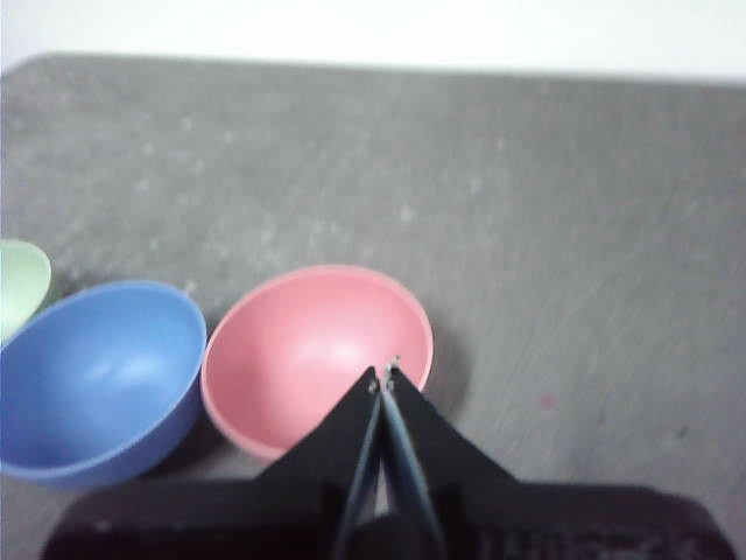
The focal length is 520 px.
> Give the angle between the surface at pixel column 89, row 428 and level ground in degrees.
28
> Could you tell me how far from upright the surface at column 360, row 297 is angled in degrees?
21
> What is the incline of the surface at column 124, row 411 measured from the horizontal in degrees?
7
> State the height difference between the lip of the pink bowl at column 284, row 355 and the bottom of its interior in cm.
6.6
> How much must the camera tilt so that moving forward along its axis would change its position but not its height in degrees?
46
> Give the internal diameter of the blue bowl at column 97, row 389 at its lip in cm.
13.8
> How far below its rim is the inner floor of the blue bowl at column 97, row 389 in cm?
6.7
